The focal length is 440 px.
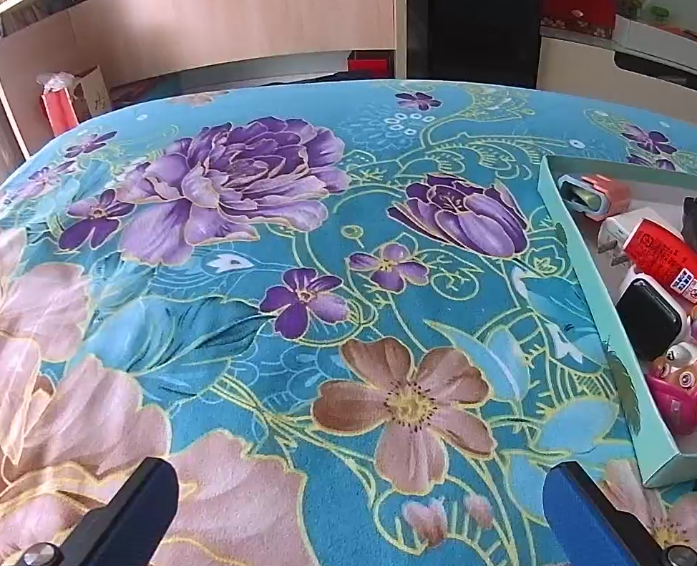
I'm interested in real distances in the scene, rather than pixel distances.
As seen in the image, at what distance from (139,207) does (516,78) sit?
49.49 inches

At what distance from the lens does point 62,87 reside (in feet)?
3.464

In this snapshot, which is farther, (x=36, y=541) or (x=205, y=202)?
(x=205, y=202)

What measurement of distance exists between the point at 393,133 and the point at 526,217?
144mm

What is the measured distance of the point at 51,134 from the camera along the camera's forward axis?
1.208 meters

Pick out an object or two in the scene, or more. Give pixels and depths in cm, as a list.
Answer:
- flowered tabletop (234,329): 21.6 cm

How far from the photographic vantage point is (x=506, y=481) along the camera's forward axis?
0.492ft

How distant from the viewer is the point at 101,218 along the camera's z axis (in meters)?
0.304

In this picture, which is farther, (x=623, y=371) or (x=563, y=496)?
(x=623, y=371)

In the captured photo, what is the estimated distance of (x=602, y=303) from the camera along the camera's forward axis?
0.190 meters

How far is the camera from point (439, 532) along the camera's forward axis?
0.453 feet

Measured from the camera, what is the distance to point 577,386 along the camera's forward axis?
179mm

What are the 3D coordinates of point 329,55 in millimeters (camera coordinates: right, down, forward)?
(-73, -851, 1481)

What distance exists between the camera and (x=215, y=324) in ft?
0.720

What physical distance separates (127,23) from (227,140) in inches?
55.02

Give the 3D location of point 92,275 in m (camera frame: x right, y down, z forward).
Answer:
(-0.172, -0.009, 0.261)

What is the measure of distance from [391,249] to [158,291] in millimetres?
140

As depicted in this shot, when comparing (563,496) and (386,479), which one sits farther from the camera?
(386,479)
